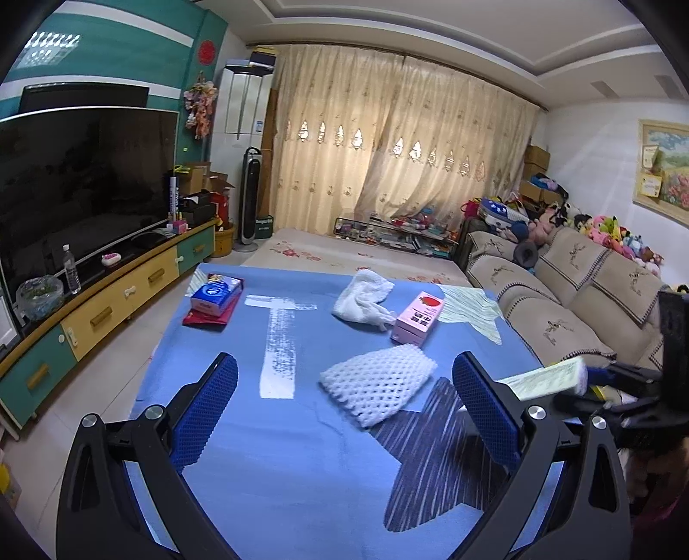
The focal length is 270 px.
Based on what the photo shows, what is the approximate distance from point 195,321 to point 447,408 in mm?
362

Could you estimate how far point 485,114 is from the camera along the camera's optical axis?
7.105ft

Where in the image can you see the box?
(547, 379)

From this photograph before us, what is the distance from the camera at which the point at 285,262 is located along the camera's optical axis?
188.3 cm

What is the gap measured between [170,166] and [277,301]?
1.839 m

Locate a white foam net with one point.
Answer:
(379,383)

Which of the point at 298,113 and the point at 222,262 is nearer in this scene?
the point at 222,262

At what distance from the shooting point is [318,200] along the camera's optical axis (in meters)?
2.826

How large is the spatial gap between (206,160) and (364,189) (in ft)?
5.610

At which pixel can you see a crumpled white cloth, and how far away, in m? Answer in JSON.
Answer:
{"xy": [364, 297], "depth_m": 0.447}

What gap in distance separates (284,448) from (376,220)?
2.732m

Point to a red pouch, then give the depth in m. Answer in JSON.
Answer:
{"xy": [228, 314], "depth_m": 0.372}

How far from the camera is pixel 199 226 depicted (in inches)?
68.72

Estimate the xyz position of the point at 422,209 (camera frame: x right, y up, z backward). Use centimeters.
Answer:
(89.3, 82.9, -278.6)

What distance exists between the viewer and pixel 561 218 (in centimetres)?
178.7

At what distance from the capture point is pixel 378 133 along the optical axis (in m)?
2.493

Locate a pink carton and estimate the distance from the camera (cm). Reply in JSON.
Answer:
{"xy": [420, 316], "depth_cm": 39.4}

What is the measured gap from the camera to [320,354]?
0.344m

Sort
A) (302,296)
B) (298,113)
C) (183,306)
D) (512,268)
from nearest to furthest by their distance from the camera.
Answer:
(183,306), (302,296), (512,268), (298,113)

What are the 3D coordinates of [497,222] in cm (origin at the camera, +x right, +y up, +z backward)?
(143.5, 57.4, -211.5)

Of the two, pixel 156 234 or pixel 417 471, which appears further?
pixel 156 234

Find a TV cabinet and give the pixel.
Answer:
[107, 301]

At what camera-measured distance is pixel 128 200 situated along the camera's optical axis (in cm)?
122.6
